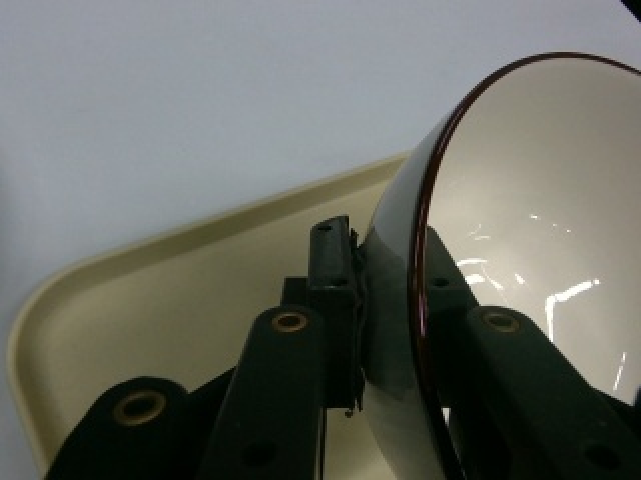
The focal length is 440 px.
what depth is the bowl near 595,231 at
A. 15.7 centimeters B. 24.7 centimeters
A
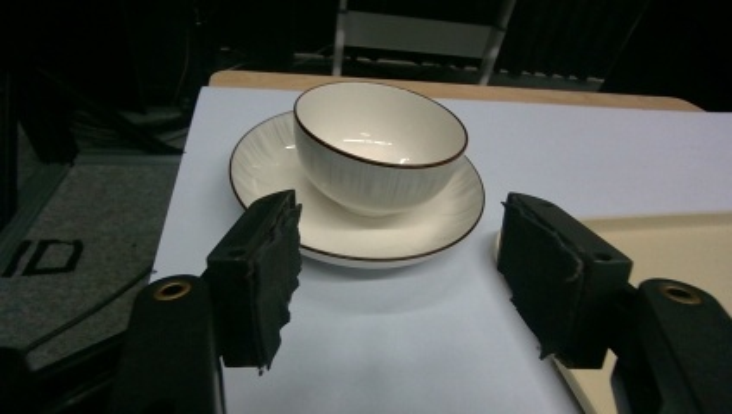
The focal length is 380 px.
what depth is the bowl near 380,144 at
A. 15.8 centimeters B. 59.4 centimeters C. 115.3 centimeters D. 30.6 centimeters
D
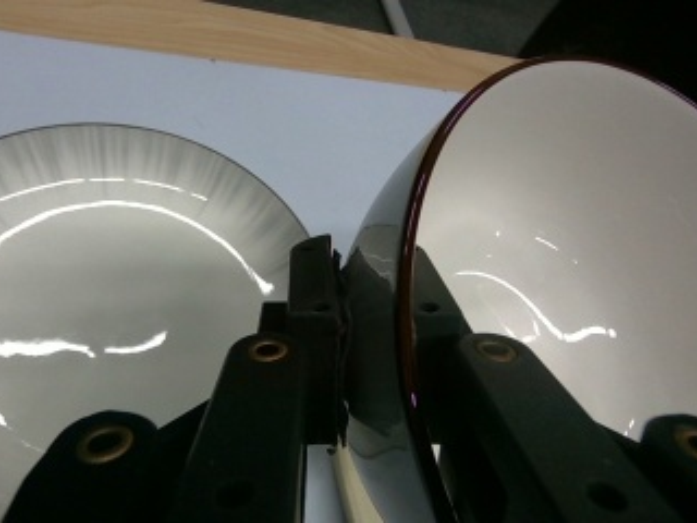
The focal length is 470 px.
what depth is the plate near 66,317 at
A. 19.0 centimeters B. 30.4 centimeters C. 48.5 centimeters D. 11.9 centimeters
A
